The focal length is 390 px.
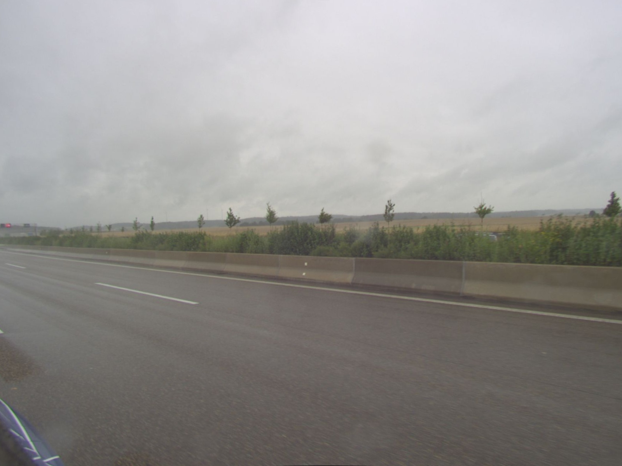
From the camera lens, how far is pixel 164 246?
2152 centimetres

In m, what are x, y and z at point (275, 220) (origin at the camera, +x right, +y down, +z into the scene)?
(-5.05, -1.75, 55.02)

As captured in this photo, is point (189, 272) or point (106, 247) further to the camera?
point (106, 247)

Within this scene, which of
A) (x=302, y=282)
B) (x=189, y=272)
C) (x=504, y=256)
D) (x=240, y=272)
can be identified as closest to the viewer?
(x=504, y=256)

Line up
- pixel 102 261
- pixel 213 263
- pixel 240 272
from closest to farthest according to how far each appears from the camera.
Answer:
pixel 240 272 < pixel 213 263 < pixel 102 261

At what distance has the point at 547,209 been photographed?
864cm

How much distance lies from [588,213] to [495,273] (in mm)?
2306

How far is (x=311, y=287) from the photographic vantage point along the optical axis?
12.8 meters

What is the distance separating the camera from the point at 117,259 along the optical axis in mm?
25843

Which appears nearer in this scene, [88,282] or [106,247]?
[88,282]

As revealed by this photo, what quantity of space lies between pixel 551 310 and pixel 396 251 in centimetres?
431

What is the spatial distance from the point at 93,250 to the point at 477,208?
32423mm

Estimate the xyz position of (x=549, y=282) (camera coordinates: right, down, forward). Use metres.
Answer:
(5.16, 1.04, 8.18)

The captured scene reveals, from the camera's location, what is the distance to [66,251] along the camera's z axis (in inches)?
1359

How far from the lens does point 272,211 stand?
5533 centimetres

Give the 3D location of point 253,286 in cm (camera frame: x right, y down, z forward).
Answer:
(-174, 158, 1184)

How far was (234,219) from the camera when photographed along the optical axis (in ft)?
204

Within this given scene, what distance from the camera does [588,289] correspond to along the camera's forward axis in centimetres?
773

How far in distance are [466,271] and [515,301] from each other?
4.34 ft

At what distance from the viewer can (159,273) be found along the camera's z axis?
17233 millimetres

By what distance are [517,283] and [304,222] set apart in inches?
309

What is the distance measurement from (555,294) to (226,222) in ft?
186

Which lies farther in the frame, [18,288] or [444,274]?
[18,288]
